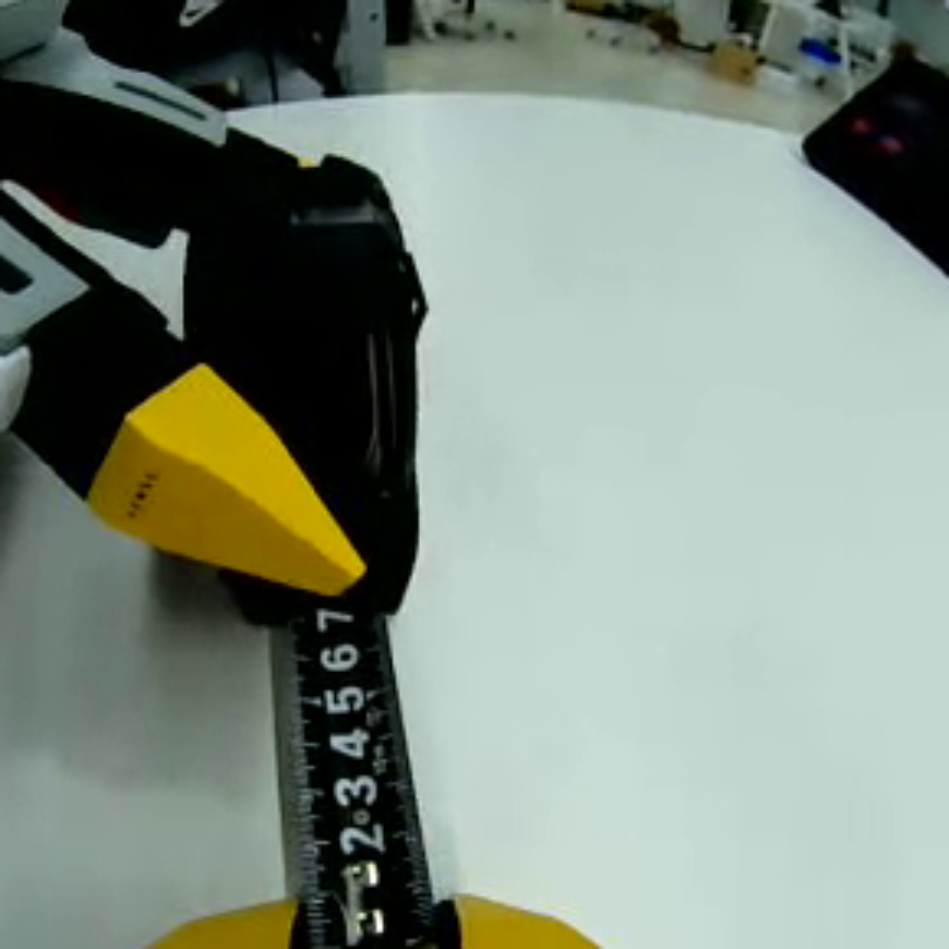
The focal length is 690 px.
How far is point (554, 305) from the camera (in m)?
0.23
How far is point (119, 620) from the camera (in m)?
0.17
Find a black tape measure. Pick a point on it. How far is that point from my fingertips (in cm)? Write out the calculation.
Where the fingertips would meet: at (395, 876), depth ≈ 12.5 cm
Black tape measure: at (361, 885), depth ≈ 11.2 cm
Forward = object depth − fingertip depth = 11.2 − 12.5 = -1.3 cm
Right of the fingertips ≈ -0.6 cm
Down from the fingertips ≈ -0.5 cm
Total distance = √(forward² + right² + down²) = √((-1.3)² + (-0.6)² + (-0.5)²) = 1.5 cm
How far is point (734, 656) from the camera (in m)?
0.15
